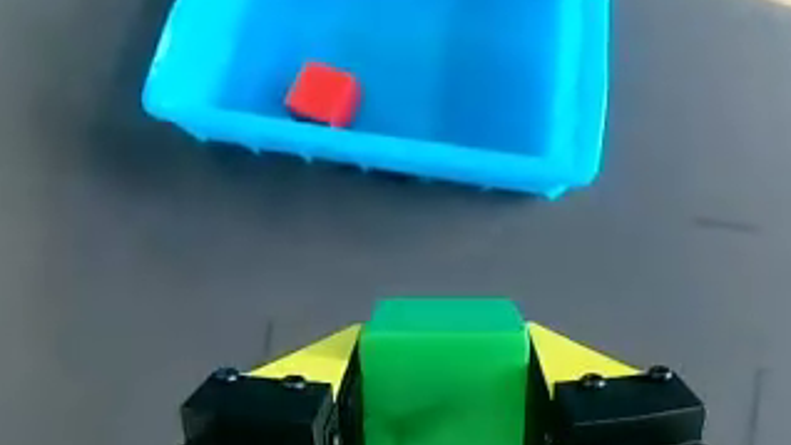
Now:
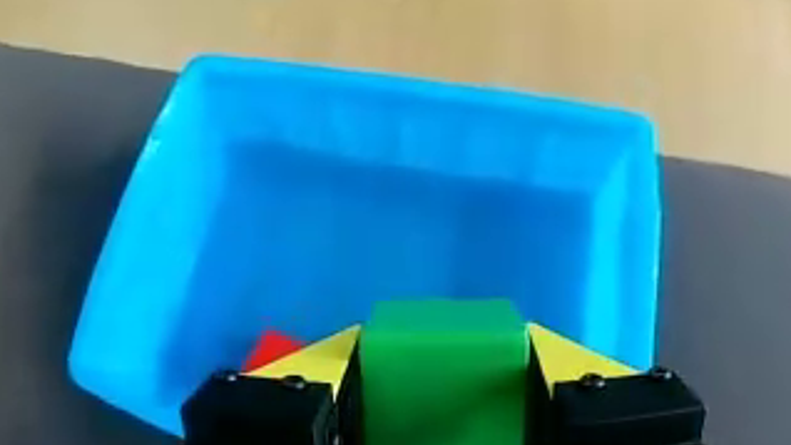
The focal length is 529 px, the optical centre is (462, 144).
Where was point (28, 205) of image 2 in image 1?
[70, 25]
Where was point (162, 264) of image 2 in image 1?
[213, 32]
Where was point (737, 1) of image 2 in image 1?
out of view
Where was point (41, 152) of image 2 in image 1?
out of view
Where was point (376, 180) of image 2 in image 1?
out of view
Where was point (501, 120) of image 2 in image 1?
out of view
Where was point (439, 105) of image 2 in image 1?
out of view
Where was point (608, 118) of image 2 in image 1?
out of view
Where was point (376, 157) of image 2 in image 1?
out of view
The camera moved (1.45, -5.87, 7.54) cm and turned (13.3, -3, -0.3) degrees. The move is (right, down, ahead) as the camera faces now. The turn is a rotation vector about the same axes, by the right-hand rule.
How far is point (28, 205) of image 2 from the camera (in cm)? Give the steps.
Same point in image 1: (70, 25)
Lens distortion: too large to triangulate
Estimated depth ≈ 27.3 cm
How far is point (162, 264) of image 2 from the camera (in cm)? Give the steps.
Same point in image 1: (213, 32)
Lens distortion: too large to triangulate
Estimated depth ≈ 22.5 cm
